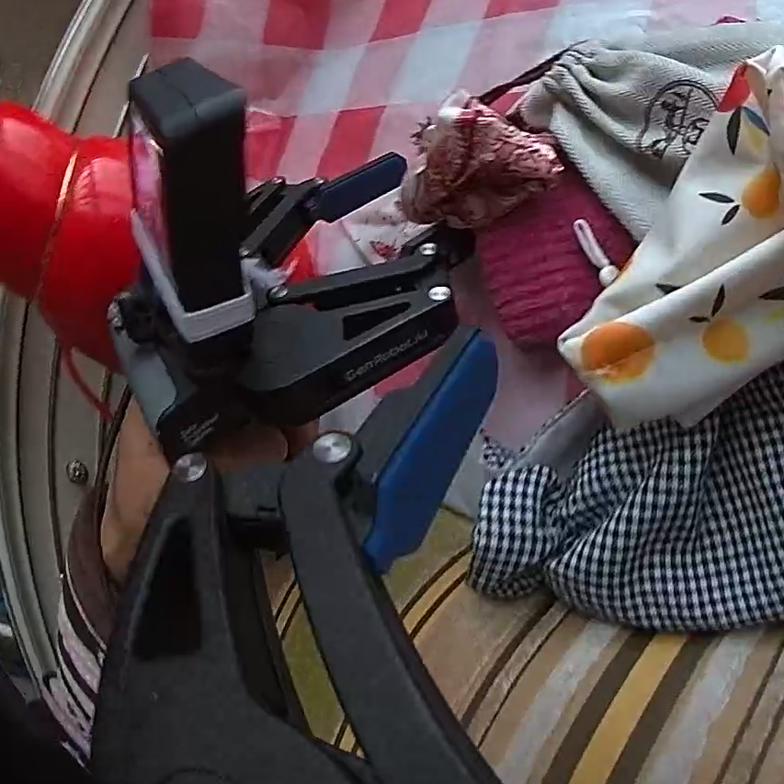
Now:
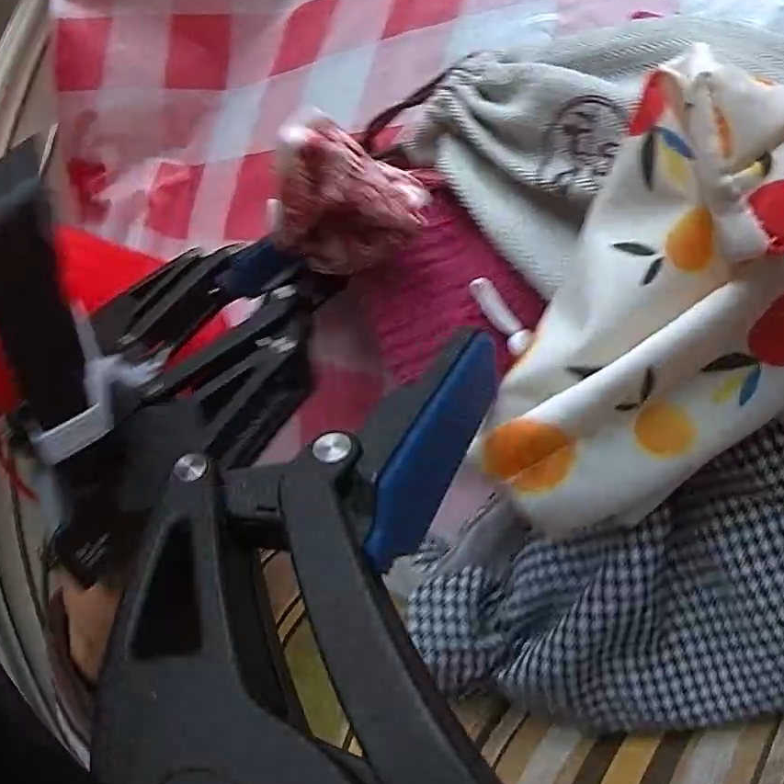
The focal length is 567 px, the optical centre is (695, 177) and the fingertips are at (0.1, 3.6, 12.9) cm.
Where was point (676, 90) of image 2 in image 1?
[758, 79]
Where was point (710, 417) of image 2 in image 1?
[763, 336]
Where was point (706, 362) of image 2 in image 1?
[764, 291]
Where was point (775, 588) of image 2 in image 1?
out of view
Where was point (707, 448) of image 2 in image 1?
[759, 360]
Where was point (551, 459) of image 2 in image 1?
[634, 357]
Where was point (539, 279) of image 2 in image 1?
[632, 223]
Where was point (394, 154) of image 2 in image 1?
[514, 118]
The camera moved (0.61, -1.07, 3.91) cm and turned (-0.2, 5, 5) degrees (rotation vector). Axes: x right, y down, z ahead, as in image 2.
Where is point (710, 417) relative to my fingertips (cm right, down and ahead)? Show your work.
Match in image 1: (763, 336)
Lens distortion: too large to triangulate
Estimated depth: about 12.0 cm
Right of the camera: about 0.3 cm
Down from the camera: about 5.4 cm
From the fingertips = (right, down, depth) - fingertips = (0.3, 5.4, 12.0) - (0.1, 3.6, 12.9) = (0.2, 1.8, -0.9) cm
Between the fingers? maybe
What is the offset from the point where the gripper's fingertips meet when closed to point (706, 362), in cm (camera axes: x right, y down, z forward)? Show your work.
Match in image 1: (764, 291)
Lens distortion: small
Without the rotation = (764, 291) rotated by (0.2, -5, -5) degrees = (724, 284)
Parallax in y = 284 - 362 = -78 px
Pixels from centre = 284 - 177 = 107 px
Depth = (focal length * move down - pixels from centre * move ahead) / parallax = (567 * (-1.07) - 107 * 3.91) / (-78) = (-606.69 - 418.37) / (-78) = -1025.06 / (-78) = 13.1 cm
Right of the camera = (x - centre x) * depth / focal length = (706 - 695) * 13.1 / 567 = 0.3 cm
Down from the camera = (y - centre y) * depth / focal length = (362 - 177) * 13.1 / 567 = 4.3 cm
From the fingertips = (right, down, depth) - fingertips = (0.3, 4.3, 13.1) - (0.1, 3.6, 12.9) = (0.2, 0.7, 0.2) cm
Between the fingers? yes
